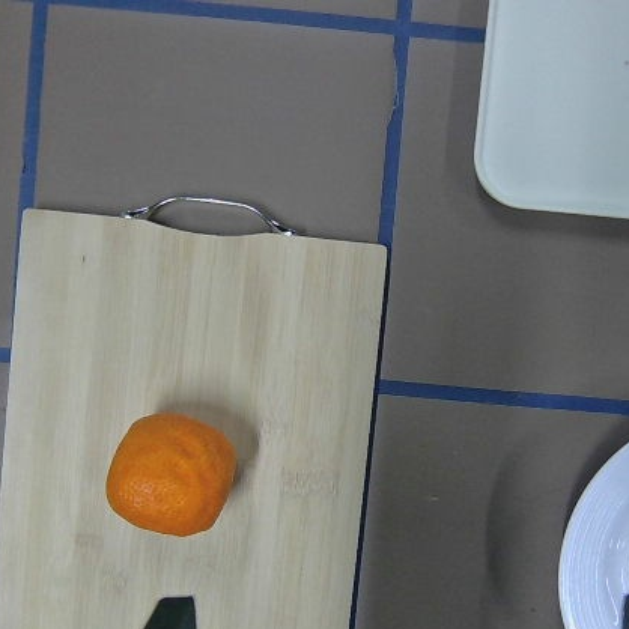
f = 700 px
If the image centre were the origin and the x-axis pointed left, would the orange near (x=172, y=465)'s x value be positive or negative?
positive
To slide the orange near (x=172, y=465) toward the centre of the photo, which side of it should you push on, right or left?
left
